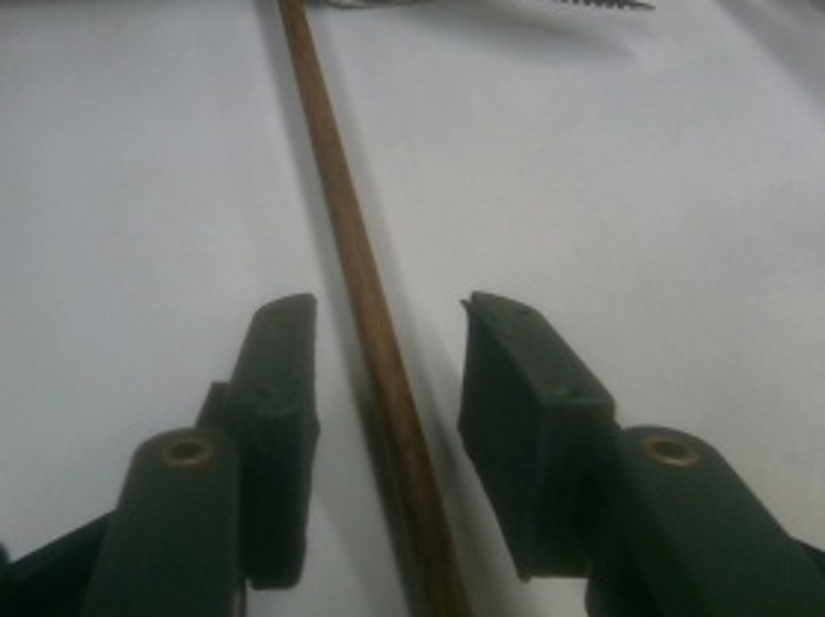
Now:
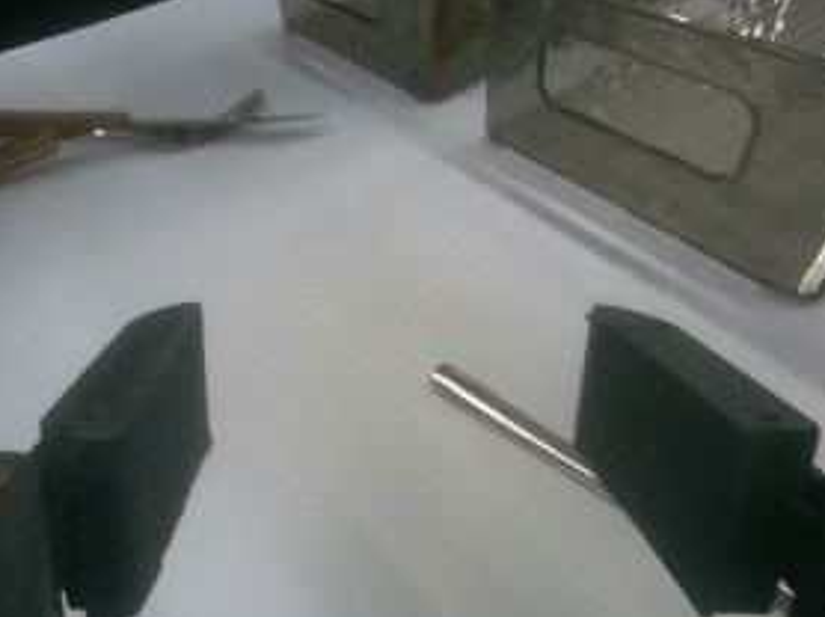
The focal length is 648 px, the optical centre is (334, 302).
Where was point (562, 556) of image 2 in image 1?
out of view
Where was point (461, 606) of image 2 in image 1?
out of view
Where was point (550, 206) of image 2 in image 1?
out of view
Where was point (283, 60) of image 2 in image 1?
out of view
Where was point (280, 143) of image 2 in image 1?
[531, 43]
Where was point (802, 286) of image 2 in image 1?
out of view
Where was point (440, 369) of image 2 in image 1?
out of view
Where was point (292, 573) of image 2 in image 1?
out of view
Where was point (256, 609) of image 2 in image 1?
out of view
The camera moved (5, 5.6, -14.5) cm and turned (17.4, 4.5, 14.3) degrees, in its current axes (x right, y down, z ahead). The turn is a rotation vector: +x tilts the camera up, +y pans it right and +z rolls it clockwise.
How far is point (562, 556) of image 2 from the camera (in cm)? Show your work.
In image 1: out of view, so can't triangulate
Depth ≈ 16.2 cm
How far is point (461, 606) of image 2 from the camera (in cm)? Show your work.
In image 1: out of view, so can't triangulate
Depth ≈ 15.6 cm
